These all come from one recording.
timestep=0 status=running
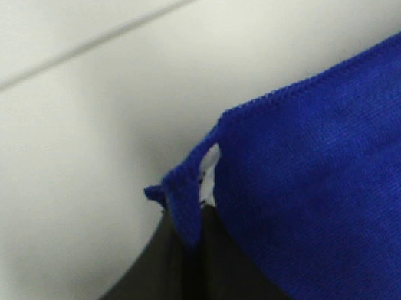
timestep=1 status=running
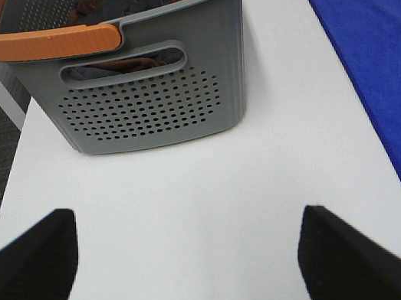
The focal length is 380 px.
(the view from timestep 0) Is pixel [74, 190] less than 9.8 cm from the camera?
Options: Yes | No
No
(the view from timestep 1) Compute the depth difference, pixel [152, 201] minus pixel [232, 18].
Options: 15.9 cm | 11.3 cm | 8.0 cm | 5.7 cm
8.0 cm
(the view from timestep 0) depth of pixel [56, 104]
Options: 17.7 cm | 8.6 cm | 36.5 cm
17.7 cm
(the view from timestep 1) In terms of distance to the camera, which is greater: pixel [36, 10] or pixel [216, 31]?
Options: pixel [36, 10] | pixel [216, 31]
pixel [36, 10]
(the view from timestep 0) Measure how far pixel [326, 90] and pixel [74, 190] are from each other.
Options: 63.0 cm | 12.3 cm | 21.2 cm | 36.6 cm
12.3 cm
